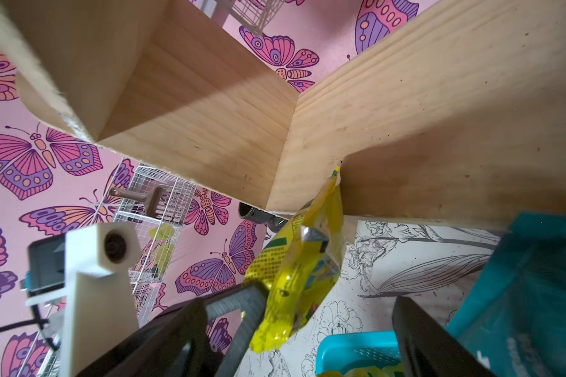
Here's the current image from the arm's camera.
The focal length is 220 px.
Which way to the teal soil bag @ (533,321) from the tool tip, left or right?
Right
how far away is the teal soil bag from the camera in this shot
Roughly 8.5 centimeters
